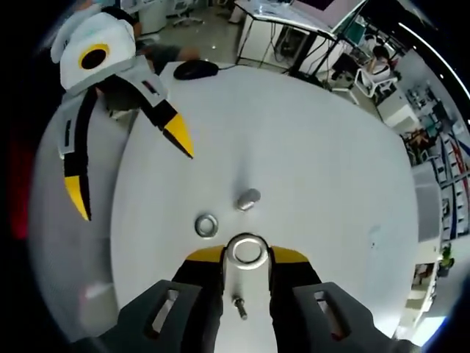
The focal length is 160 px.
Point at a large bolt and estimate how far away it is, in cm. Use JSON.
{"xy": [249, 199], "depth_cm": 18.1}
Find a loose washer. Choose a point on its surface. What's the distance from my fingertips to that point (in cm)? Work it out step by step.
Where the fingertips would meet: at (245, 250), depth ≈ 12.5 cm
Loose washer: at (206, 224), depth ≈ 22.3 cm
Ahead = object depth - fingertip depth = 22.3 - 12.5 = 9.8 cm
Right of the fingertips ≈ -5.6 cm
Down from the fingertips ≈ 0.6 cm
Distance = √(ahead² + right² + down²) = √(9.8² + (-5.6)² + 0.6²) = 11.3 cm
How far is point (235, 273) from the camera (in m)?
0.209
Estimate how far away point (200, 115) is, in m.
0.276
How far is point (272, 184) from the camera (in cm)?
26.2
